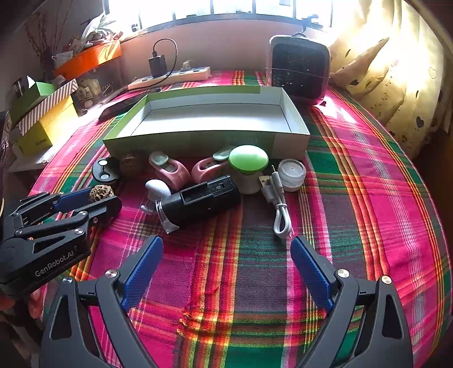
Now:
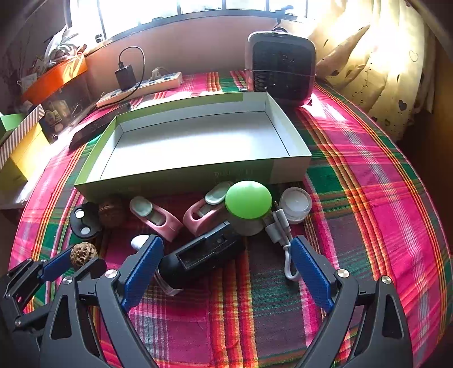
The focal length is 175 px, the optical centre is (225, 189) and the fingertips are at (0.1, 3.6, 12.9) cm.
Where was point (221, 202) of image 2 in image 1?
[226, 159]
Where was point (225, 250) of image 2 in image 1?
[222, 196]
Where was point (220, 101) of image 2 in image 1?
[240, 91]
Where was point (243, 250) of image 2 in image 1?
[239, 205]
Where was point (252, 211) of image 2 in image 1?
[250, 165]
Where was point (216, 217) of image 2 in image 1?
[219, 172]
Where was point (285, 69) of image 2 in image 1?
[301, 69]
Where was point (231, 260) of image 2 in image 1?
[226, 211]
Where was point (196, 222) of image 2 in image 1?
[202, 171]
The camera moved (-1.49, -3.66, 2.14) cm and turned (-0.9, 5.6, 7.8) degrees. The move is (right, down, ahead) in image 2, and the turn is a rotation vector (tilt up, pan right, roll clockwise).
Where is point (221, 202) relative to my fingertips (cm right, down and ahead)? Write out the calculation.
Match in image 1: (226, 159)
Lens distortion: small
Corrected for the turn = (226, 159) rotated by (0.9, -5.6, -7.8) degrees = (205, 157)
Parallax in y = 157 - 202 = -45 px
Pixels from centre = 157 - 189 = -32 px
Depth = (focal length × move down - pixels from centre × move ahead) / parallax = (175 × (-3.66) - (-32) × 2.14) / (-45) = (-640.5 - (-68.48)) / (-45) = -572.02 / (-45) = 12.7 cm
Right of the camera = (x - centre x) × depth / focal length = (221 - 225) × 12.7 / 175 = -0.3 cm
Down from the camera = (y - centre y) × depth / focal length = (202 - 189) × 12.7 / 175 = 0.9 cm
From the fingertips = (right, down, depth) - fingertips = (-0.3, 0.9, 12.7) - (0.1, 3.6, 12.9) = (-0.4, -2.7, -0.2) cm
Between the fingers? no
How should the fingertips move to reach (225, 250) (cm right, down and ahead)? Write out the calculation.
Match in image 1: (222, 196)
Lens distortion: small
Corrected for the turn = (222, 196) rotated by (0.9, -5.6, -7.8) degrees = (206, 195)
Parallax in y = 195 - 250 = -55 px
Pixels from centre = 195 - 189 = 6 px
Depth = (focal length × move down - pixels from centre × move ahead) / parallax = (175 × (-3.66) - 6 × 2.14) / (-55) = (-640.5 - 12.84) / (-55) = -653.34 / (-55) = 11.9 cm
Right of the camera ≈ 0.0 cm
Down from the camera ≈ 4.3 cm
From the fingertips = (right, down, depth) - fingertips = (0.0, 4.3, 11.9) - (0.1, 3.6, 12.9) = (-0.1, 0.7, -1.0) cm
Between the fingers? yes
